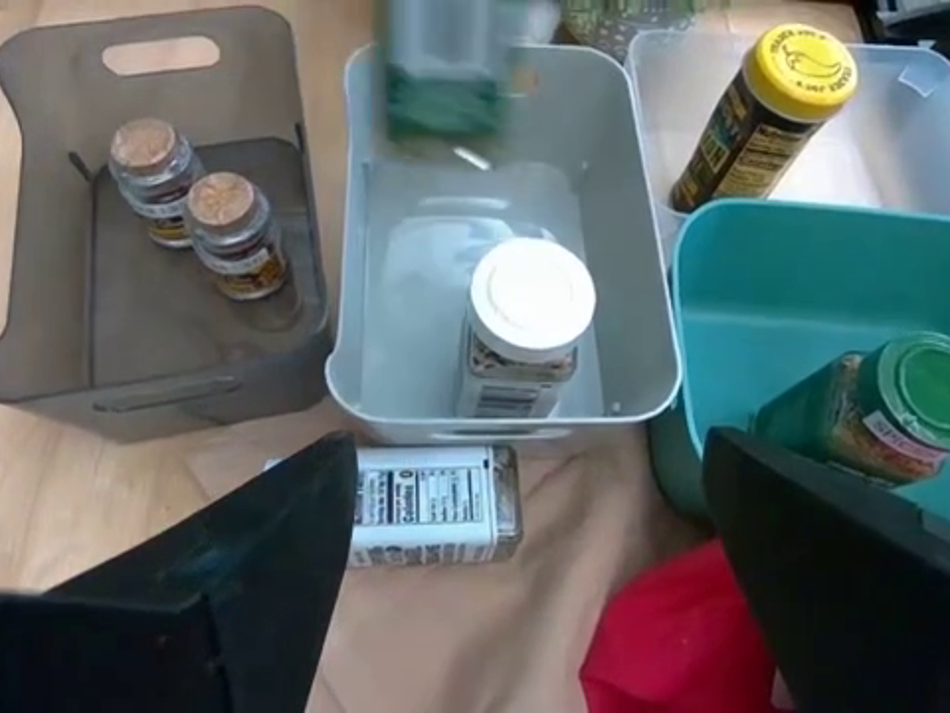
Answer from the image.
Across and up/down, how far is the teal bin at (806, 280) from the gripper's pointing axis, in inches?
Move the gripper 6.7 in right and 1.0 in down.
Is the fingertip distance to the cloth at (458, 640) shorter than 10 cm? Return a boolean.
False
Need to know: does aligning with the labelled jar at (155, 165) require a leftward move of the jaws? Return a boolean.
True
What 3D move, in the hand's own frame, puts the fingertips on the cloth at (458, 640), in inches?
Using the gripper's own axes, the move from the fingertips to the cloth at (458, 640) is 0.5 in left, 6.2 in down and 4.8 in forward.
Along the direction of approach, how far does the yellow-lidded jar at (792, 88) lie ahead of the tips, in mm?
212 mm.
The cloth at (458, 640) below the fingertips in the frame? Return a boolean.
True.
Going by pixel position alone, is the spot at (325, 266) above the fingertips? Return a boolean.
True.
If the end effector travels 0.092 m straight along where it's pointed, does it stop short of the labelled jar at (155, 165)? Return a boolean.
True
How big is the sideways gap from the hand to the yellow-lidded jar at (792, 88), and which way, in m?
Should be 0.135 m right.
